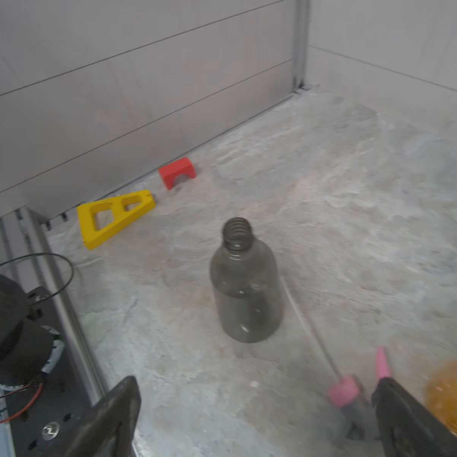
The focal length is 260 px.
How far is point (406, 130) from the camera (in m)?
0.543
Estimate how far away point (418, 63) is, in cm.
50.5
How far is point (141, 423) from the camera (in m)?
0.278
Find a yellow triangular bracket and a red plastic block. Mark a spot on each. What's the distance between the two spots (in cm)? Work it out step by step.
Yellow triangular bracket: at (93, 237), depth: about 41.8 cm
Red plastic block: at (180, 167), depth: about 48.3 cm
Gap in the image plane: about 17.3 cm
Depth gap = 48.3 - 41.8 = 6.5 cm
Straight-line distance = sqrt(gap in the image plane^2 + depth gap^2) = sqrt(17.3^2 + 6.5^2) = 18.5 cm
